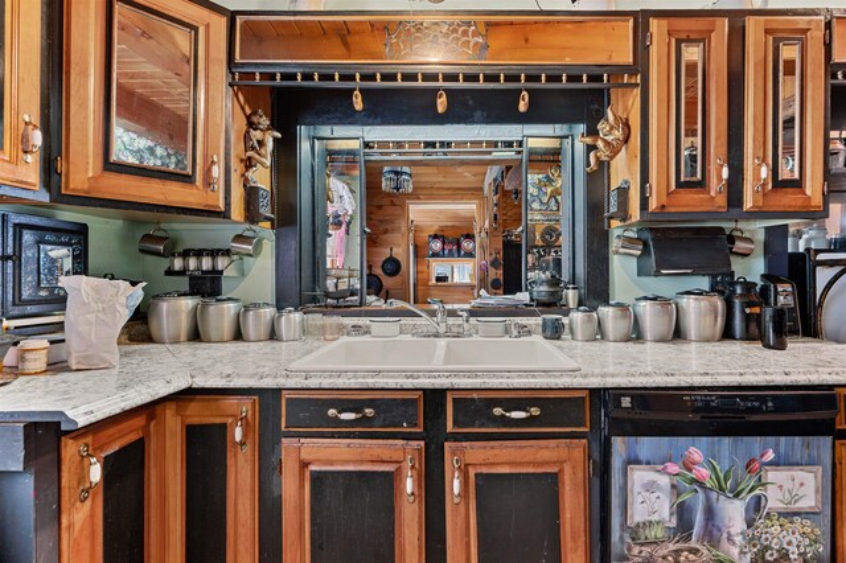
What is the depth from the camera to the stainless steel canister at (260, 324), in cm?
182.1
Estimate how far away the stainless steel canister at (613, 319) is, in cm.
177.1
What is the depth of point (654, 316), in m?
1.77
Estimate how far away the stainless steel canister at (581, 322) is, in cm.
179.7
